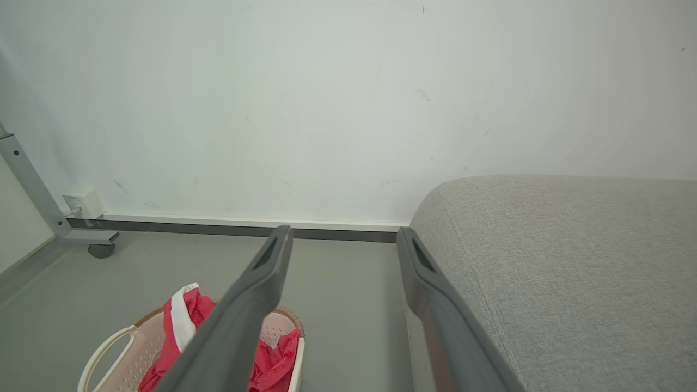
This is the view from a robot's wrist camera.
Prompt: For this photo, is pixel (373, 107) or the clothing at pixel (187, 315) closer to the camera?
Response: the clothing at pixel (187, 315)

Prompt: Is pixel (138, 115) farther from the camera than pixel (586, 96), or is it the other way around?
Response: The farther one is pixel (138, 115).

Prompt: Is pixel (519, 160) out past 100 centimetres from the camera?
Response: No

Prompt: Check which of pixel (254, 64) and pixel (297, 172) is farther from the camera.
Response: Pixel (297, 172) is the farther one.

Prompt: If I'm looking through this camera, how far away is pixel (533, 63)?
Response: Roughly 54.2 centimetres from the viewpoint.

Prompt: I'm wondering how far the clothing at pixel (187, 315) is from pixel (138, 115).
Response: Looks like 58.1 centimetres.

